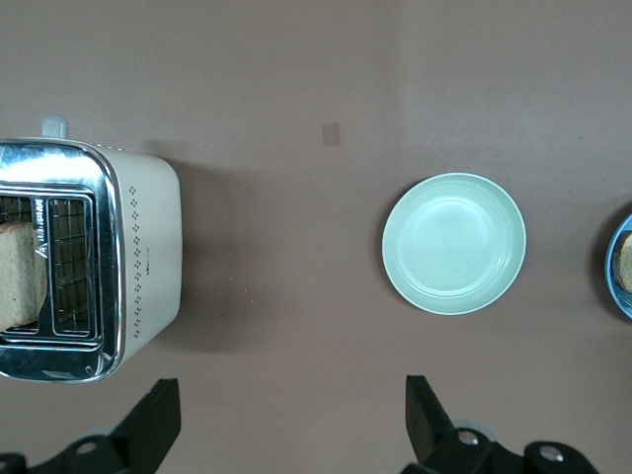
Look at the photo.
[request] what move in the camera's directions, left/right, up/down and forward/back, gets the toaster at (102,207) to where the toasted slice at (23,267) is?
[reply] left by 8.5 cm, then down by 5.8 cm, then forward by 1.0 cm
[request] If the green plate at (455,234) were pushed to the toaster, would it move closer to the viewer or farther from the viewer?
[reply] closer
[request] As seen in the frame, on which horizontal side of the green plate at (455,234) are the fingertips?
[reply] left
